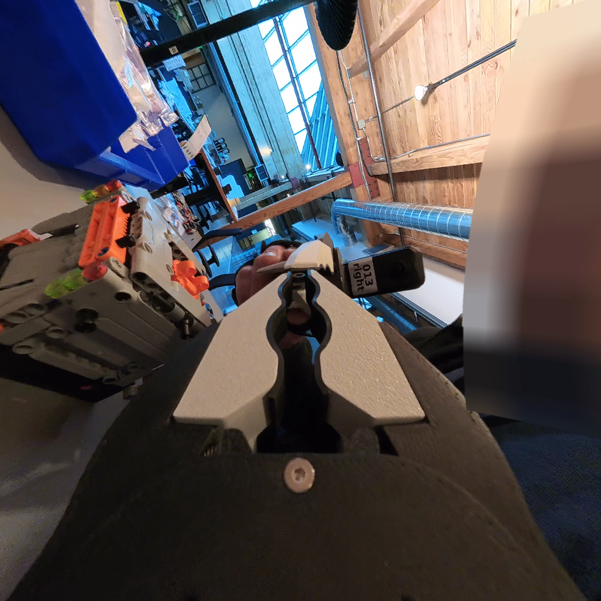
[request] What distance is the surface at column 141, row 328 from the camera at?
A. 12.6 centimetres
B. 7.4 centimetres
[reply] A. 12.6 centimetres
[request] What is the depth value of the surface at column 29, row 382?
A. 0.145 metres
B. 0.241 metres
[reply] A. 0.145 metres
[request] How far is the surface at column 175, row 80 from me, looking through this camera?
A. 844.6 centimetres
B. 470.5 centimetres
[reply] B. 470.5 centimetres
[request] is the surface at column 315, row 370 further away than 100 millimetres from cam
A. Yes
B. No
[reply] B. No
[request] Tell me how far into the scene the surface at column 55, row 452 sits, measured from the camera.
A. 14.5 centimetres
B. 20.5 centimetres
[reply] A. 14.5 centimetres
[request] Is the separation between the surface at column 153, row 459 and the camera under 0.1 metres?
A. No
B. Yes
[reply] B. Yes
